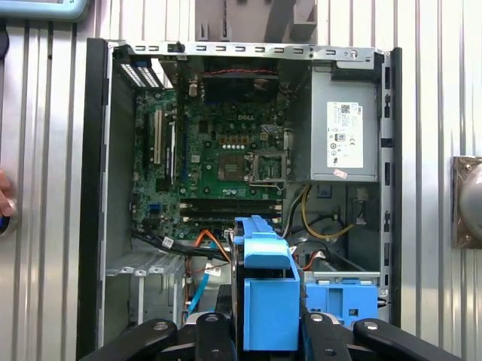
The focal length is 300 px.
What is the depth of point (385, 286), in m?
0.337
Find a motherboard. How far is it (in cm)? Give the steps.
Position in the image: (212, 165)
Edge pixels: (134, 162), (289, 170)
Size in pixels = sqrt((289 - 134)^2 + (170 - 162)^2) = 155 px
True size ≈ 24.9 cm
Depth = focal length * true size / size in pixels = 300 * 24.9 / 155 = 48.2 cm
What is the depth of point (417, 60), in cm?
52.1
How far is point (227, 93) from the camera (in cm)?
40.9
